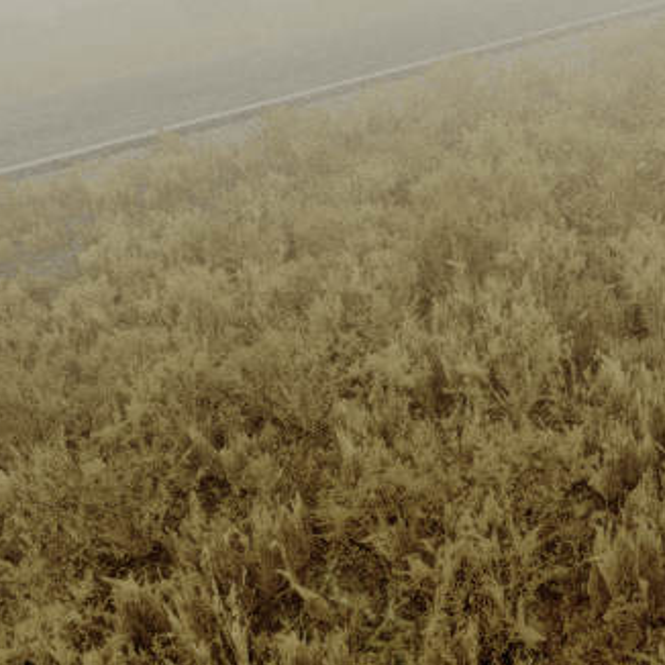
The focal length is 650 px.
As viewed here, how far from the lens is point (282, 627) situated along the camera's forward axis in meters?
2.77

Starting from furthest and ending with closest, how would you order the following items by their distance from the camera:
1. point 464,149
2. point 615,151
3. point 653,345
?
1. point 464,149
2. point 615,151
3. point 653,345

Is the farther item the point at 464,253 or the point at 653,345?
the point at 464,253

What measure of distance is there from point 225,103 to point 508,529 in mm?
9194

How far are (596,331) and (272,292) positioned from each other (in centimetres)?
218

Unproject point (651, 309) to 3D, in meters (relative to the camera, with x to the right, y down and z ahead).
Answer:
(1.86, -0.14, 3.65)

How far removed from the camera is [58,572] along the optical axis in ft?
8.83

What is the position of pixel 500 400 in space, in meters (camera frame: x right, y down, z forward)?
(0.87, 0.33, 3.32)

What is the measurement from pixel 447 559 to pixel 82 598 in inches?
57.0

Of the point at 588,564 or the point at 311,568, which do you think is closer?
the point at 588,564

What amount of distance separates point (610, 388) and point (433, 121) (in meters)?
4.56

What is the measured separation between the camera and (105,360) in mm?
4484

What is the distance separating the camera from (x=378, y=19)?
15639 millimetres

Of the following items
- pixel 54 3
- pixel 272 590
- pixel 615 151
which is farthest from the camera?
pixel 54 3

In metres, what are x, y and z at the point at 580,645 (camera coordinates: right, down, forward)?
(0.87, 1.07, 2.34)

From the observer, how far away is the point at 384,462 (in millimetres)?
2938

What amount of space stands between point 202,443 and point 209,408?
0.37 meters

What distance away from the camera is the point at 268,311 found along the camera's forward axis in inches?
175

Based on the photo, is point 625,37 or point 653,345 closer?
point 653,345

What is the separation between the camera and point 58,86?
17088 mm

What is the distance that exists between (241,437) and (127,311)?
6.30ft

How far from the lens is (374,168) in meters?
5.74

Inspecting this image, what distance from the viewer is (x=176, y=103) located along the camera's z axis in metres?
10.7
